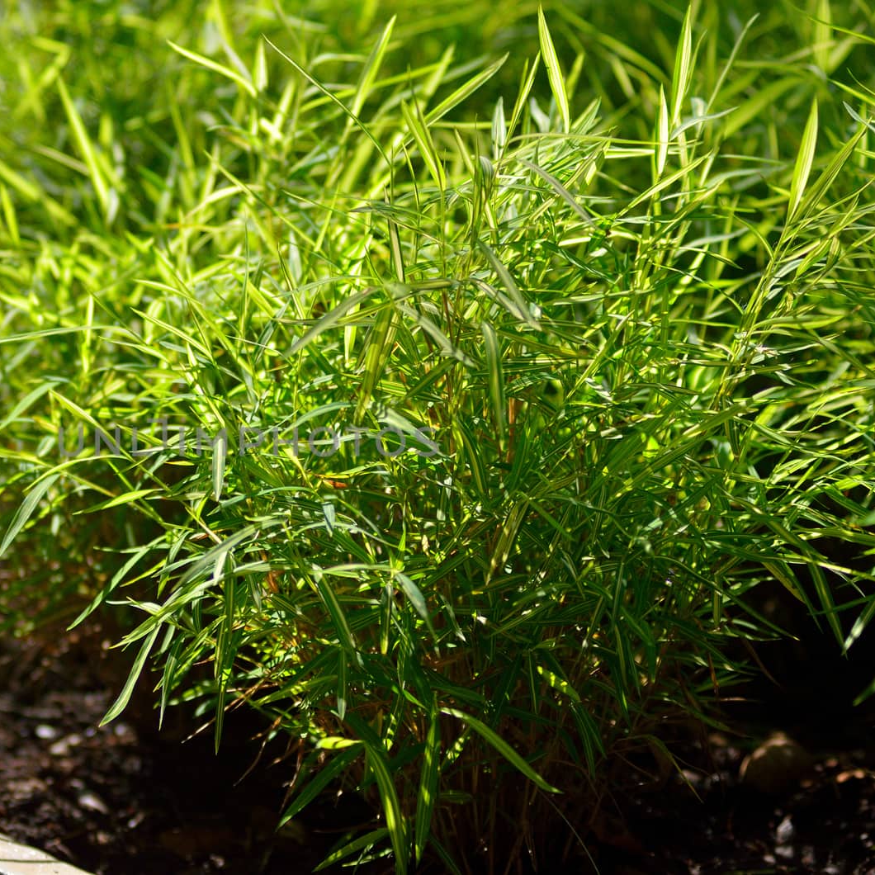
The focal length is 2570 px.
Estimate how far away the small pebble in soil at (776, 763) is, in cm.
95.0
